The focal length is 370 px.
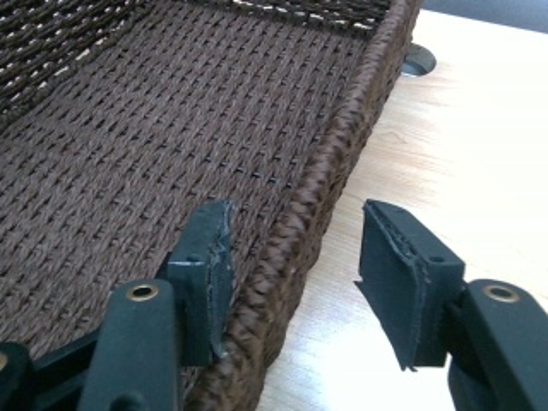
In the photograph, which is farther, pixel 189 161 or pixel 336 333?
pixel 189 161

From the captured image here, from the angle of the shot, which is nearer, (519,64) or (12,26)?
(12,26)

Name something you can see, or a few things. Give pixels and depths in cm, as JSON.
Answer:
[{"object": "brown woven basket", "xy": [115, 146], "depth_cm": 25.8}]

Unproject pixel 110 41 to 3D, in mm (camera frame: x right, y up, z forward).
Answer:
(-144, 144, 323)

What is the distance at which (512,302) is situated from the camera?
6.5 cm

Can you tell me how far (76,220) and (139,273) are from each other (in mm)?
59

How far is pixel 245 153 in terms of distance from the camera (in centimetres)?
25.1

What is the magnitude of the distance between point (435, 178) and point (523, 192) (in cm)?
5.5

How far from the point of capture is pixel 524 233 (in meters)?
0.229

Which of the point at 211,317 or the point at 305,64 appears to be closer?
the point at 211,317

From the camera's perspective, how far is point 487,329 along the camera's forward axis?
0.059 metres

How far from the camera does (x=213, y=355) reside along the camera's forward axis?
0.250ft

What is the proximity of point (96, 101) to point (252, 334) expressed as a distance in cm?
26.4

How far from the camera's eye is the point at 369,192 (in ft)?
0.811

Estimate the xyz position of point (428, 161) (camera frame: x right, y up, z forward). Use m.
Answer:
(0.108, 0.030, 0.261)

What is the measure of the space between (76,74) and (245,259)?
22.5 cm

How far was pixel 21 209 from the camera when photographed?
0.230 metres

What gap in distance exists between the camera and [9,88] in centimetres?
26.7
